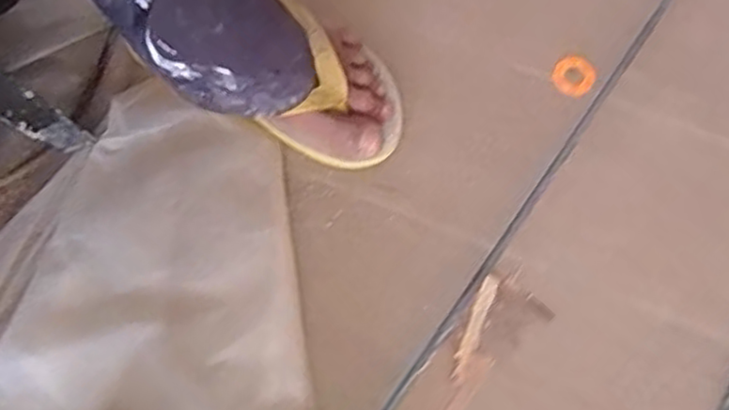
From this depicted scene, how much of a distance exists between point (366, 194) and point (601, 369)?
20.7 cm

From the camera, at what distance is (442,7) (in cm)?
57.1

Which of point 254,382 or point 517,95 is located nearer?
point 254,382

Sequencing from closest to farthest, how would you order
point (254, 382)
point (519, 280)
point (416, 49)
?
point (254, 382)
point (519, 280)
point (416, 49)

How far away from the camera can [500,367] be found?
481 mm

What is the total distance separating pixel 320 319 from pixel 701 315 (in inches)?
10.62

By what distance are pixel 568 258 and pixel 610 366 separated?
3.16 inches

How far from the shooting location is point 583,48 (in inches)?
21.79

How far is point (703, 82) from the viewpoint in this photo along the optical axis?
544 mm

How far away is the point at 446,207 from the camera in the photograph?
517 mm

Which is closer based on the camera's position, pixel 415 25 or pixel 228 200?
pixel 228 200

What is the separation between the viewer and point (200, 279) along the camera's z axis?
19.04 inches

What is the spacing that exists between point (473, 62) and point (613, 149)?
12.9 centimetres

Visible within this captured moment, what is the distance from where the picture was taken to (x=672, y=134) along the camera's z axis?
0.529 m

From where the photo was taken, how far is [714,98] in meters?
0.541

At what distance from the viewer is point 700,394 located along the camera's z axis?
47.0 cm

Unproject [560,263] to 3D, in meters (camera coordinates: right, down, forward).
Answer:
(0.143, 0.043, 0.505)

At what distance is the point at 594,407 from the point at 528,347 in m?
0.058

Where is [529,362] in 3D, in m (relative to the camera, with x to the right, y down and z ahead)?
(0.115, 0.110, 0.482)

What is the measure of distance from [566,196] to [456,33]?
16.1 cm

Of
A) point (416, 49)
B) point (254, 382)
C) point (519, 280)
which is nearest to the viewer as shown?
point (254, 382)

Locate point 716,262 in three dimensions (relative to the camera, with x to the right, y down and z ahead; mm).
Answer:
(254, 42, 500)

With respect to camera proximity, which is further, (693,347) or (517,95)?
(517,95)
